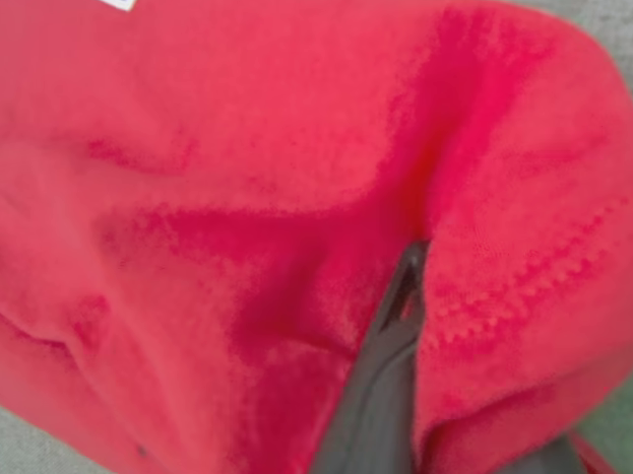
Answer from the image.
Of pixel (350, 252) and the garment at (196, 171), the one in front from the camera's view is pixel (350, 252).
